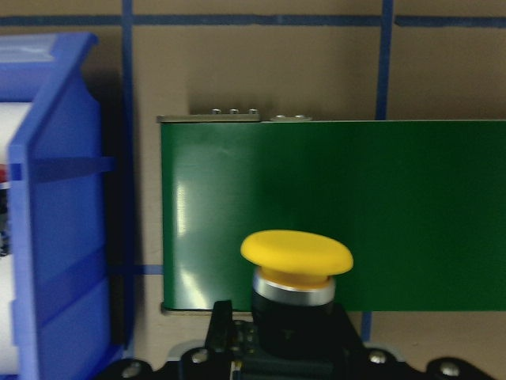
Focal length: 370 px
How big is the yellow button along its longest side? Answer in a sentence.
The longest measurement of the yellow button is around 5 cm.
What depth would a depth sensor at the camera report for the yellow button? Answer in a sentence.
From the lens, the yellow button is about 15 cm away.
